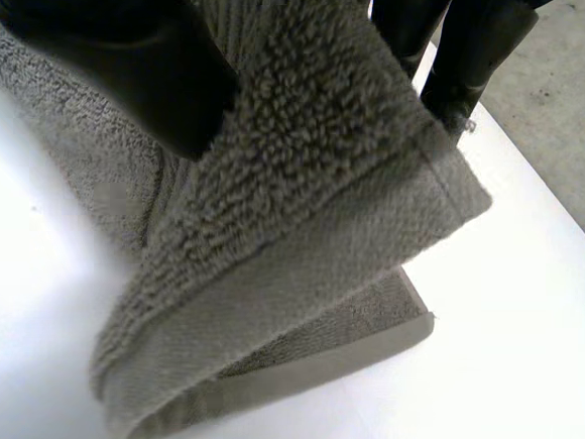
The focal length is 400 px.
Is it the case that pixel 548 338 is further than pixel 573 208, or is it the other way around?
pixel 573 208

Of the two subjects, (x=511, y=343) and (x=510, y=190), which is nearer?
(x=511, y=343)

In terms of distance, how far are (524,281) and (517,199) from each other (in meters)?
0.14

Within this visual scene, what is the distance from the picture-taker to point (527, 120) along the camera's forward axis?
625 mm

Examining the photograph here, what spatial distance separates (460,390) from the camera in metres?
0.30

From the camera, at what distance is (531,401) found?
0.34 meters

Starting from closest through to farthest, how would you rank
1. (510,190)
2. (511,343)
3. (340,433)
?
(340,433) → (511,343) → (510,190)

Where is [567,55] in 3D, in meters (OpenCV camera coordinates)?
(0.394, -0.236, 0.568)

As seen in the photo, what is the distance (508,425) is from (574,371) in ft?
0.47

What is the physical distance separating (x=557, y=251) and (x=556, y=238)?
0.97 inches

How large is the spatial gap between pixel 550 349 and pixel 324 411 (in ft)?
0.96

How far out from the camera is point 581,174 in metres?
0.59

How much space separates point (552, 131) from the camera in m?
0.60

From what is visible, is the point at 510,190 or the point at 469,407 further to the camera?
the point at 510,190

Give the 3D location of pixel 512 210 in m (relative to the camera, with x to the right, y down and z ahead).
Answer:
(0.299, -0.012, 0.542)

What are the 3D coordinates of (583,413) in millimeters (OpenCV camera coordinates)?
(268, 178, 372)

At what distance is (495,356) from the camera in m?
0.35

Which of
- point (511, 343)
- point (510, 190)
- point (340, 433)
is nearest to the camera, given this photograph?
point (340, 433)

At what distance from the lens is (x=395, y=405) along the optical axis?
0.27 m

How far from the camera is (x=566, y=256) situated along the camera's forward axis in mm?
546

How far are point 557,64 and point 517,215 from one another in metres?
0.24

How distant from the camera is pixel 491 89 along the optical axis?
2.129 ft

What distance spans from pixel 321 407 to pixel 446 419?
0.349 ft
